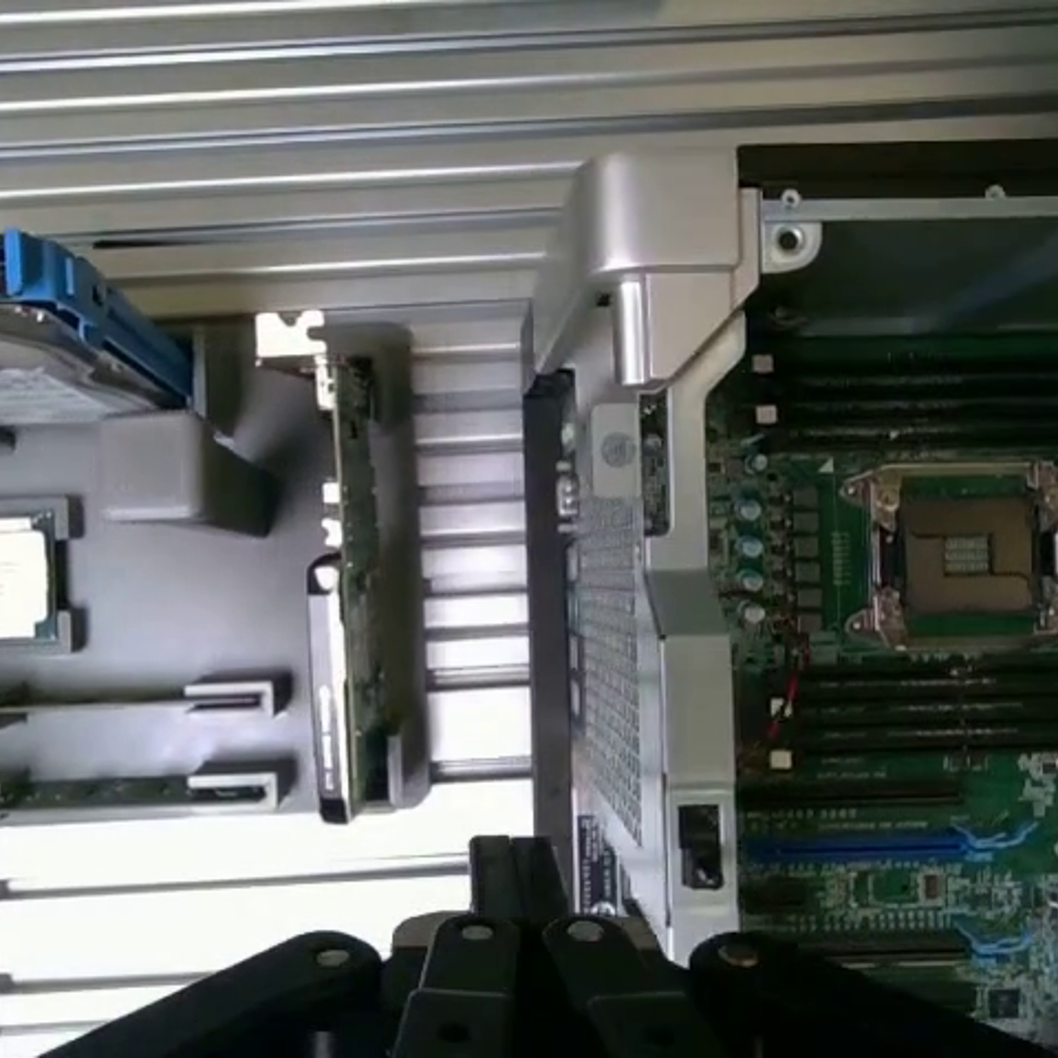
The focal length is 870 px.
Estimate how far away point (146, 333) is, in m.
0.293
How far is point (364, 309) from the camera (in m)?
0.380
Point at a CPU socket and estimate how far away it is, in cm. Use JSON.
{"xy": [981, 545], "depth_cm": 35.5}
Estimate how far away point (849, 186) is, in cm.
20.8
